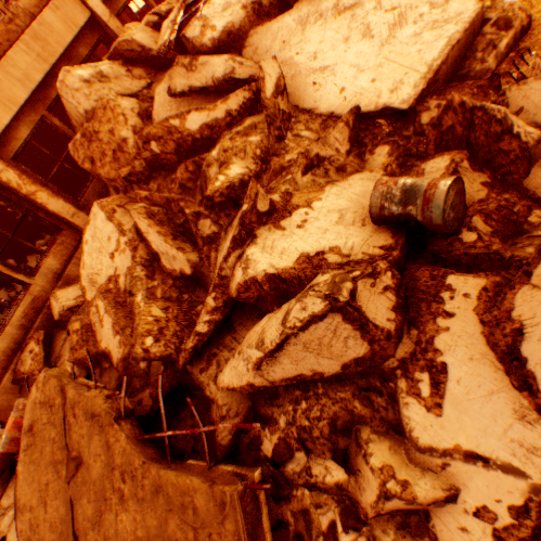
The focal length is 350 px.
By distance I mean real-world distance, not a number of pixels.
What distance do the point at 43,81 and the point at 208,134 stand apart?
5309 millimetres

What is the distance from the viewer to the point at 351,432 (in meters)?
3.47

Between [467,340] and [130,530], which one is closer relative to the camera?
[467,340]

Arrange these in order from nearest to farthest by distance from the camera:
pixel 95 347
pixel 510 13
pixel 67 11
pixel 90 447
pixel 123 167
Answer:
pixel 90 447, pixel 510 13, pixel 95 347, pixel 123 167, pixel 67 11

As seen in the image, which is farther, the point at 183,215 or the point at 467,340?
the point at 183,215

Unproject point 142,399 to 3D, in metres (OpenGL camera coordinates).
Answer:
(-1.68, -1.73, -4.63)

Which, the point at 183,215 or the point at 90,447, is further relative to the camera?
the point at 183,215

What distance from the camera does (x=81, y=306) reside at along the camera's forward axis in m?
7.92

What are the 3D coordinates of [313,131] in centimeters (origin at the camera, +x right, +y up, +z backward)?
(70, 215, -555)

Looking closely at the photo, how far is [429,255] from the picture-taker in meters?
3.75

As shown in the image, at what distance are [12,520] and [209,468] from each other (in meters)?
4.89

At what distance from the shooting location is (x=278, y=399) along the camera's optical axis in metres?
3.68

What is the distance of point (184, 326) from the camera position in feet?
15.2

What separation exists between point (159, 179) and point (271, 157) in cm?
234

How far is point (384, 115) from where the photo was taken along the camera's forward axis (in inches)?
211

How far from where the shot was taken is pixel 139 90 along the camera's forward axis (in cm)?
847

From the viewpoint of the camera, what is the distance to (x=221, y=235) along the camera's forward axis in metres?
4.39

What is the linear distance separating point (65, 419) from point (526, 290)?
5088 mm

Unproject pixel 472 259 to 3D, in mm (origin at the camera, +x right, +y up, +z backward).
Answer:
(2032, 102, -3359)

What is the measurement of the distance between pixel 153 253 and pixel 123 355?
1682 mm

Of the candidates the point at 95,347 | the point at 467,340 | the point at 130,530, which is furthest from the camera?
the point at 95,347

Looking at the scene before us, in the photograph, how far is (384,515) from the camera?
298 centimetres

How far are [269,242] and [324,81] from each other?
356 cm
